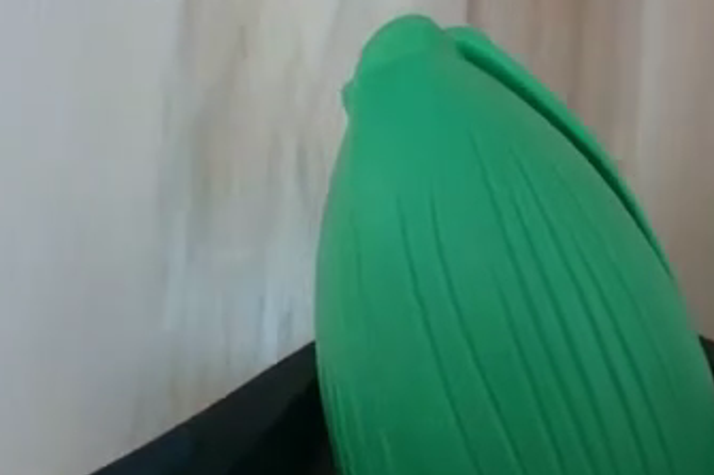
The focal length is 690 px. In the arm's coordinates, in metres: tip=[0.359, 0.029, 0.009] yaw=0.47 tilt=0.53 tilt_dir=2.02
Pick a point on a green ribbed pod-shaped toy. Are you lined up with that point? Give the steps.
Green ribbed pod-shaped toy: pixel (523, 399)
Going straight down, the gripper lands at: (500, 364)
Error right in the image ≈ -0.002 m
Error up in the image ≈ -0.004 m
Image right, in the arm's axes = (cos(yaw), sin(yaw)) = (cos(0.47), sin(0.47)) = (0.892, 0.453)
Image up, in the arm's axes = (-sin(yaw), cos(yaw)) = (-0.453, 0.892)
Move = error right · image right + error up · image up = -0.002 · (0.892, 0.453) + (-0.004) · (-0.453, 0.892) = (0.000, -0.004) m
Goal = tip + move = (0.359, 0.029) + (0.000, -0.004) = (0.359, 0.025) m
Length of the move = √(0.000² + (-0.004)²) = 0.004 m
Lined up (within 0.02 m)? 0.004 < 0.02, so yes
